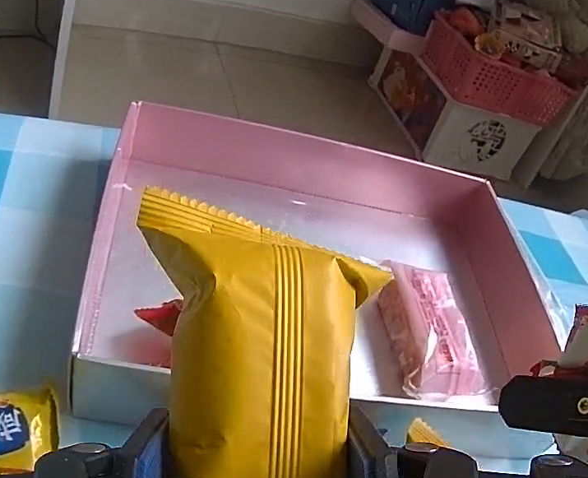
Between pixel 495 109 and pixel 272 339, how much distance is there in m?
1.107

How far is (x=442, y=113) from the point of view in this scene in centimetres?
115.3

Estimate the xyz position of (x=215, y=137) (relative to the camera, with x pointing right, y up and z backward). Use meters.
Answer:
(-0.049, 0.064, -0.385)

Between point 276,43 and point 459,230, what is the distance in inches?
40.57

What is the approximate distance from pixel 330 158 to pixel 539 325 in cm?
17.1

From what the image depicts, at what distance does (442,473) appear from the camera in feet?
0.299

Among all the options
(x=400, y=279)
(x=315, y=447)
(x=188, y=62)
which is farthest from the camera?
(x=188, y=62)

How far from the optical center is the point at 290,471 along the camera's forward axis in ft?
0.384

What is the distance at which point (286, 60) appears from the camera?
1.360m

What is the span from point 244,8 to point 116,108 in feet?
1.434

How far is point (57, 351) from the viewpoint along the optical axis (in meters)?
0.269

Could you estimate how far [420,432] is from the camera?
244 mm

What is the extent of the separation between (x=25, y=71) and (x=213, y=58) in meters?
0.409

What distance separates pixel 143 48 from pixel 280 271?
1162 mm

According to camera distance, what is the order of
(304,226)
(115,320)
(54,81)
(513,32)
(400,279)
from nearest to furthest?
1. (115,320)
2. (400,279)
3. (304,226)
4. (54,81)
5. (513,32)

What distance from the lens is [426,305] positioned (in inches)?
12.99

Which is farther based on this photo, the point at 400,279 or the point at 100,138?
the point at 100,138

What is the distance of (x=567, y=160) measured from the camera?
122.3 centimetres

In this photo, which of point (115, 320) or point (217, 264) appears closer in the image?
point (217, 264)

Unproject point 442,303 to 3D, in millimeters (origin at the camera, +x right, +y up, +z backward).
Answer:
(83, -36, -335)

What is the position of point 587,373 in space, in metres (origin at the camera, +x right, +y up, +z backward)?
(0.097, -0.043, -0.182)

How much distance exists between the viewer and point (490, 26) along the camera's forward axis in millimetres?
1045

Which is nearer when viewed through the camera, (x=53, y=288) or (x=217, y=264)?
(x=217, y=264)
